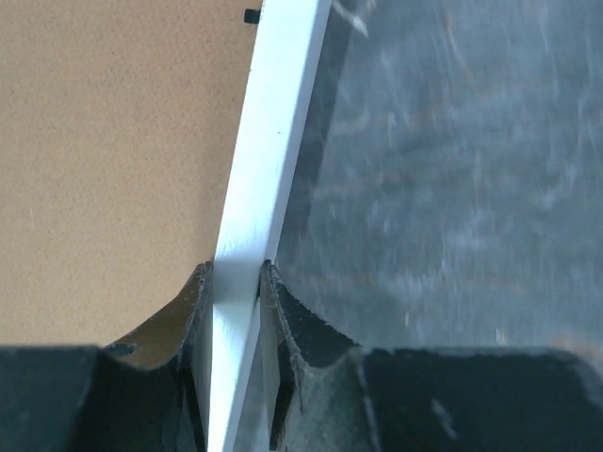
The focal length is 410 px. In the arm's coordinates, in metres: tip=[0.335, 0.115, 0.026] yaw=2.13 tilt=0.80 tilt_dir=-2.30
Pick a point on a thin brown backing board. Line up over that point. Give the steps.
Thin brown backing board: at (43, 112)
Spot straight below the gripper: (239, 272)
Error right in the image ≈ -0.085 m
Error up in the image ≈ 0.062 m
Image right, in the arm's axes = (cos(yaw), sin(yaw)) = (cos(2.13), sin(2.13)) = (-0.531, 0.848)
Image up, in the arm's axes = (-sin(yaw), cos(yaw)) = (-0.848, -0.531)
Move = error right * image right + error up * image up = -0.085 * (-0.531, 0.848) + 0.062 * (-0.848, -0.531) = (-0.007, -0.105) m
Target = tip + move = (0.335, 0.115) + (-0.007, -0.105) = (0.328, 0.010) m
Distance to move = sqrt((-0.007)^2 + (-0.105)^2) = 0.105 m
Already lined up (within 0.02 m)? 0.105 >= 0.02, so no
